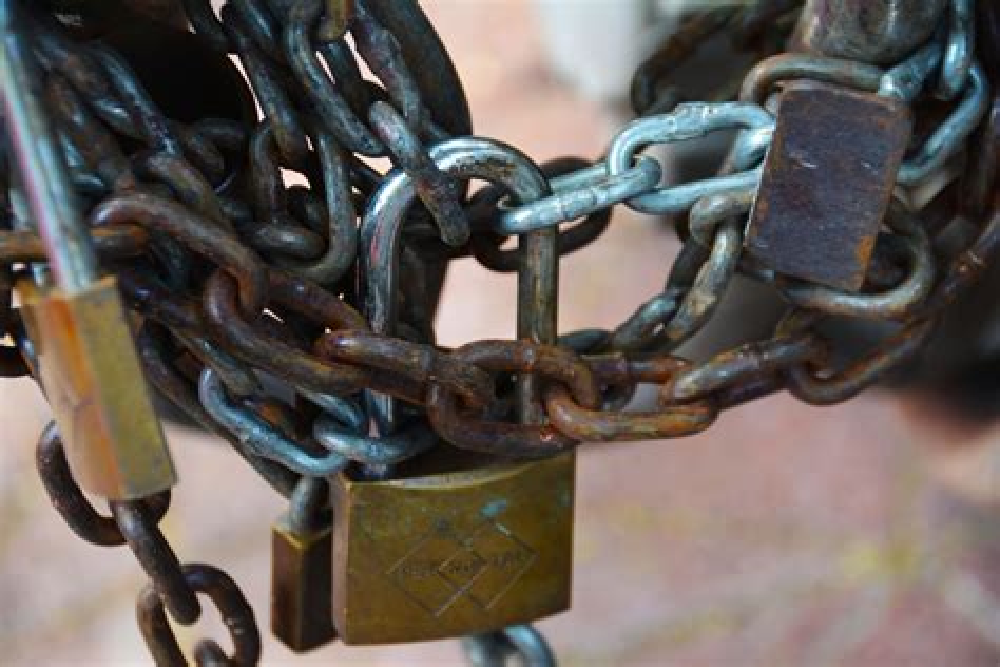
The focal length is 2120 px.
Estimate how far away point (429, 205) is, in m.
0.397
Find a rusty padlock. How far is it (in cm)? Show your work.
Location: (450, 494)
Edge pixels: (446, 634), (471, 140)
Size in pixels = sqrt((471 - 446)^2 + (634 - 140)^2) = 495 px
Real size: about 10.2 cm
Depth = focal length * real size / size in pixels = 2120 * 10.2 / 495 = 43.7 cm
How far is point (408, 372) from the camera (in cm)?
39.0
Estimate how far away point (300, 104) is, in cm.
39.7
